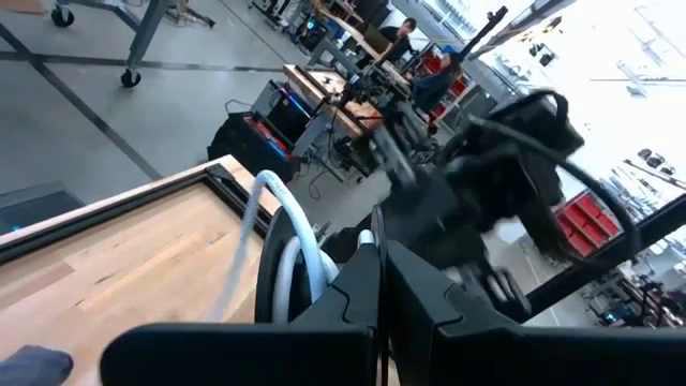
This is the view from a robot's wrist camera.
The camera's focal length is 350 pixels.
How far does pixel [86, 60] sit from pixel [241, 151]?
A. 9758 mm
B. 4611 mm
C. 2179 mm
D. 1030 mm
D
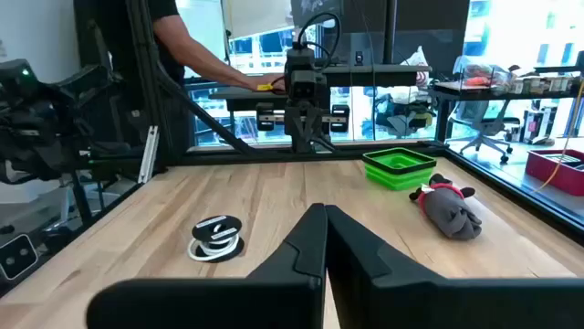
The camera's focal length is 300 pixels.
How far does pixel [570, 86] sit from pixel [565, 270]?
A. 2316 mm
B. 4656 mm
A
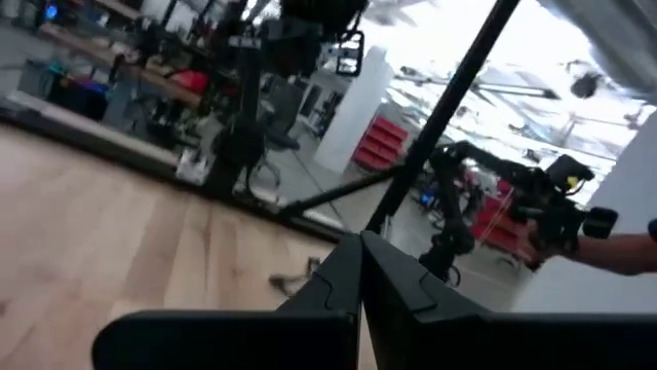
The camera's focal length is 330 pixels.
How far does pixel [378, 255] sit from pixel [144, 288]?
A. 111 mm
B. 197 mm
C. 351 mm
C
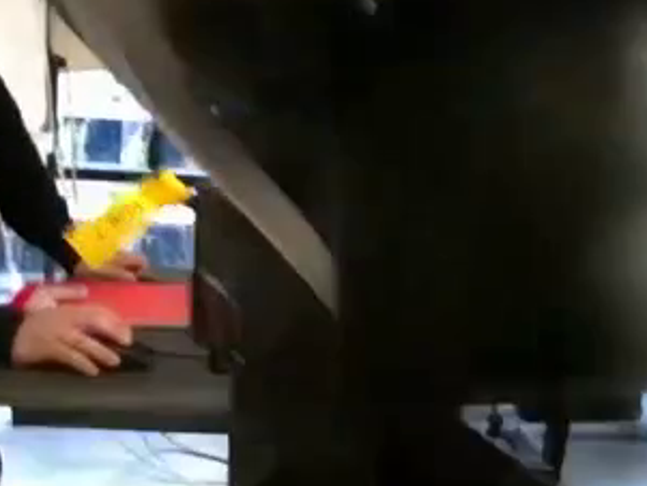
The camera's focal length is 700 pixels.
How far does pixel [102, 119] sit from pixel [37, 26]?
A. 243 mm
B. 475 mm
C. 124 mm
B
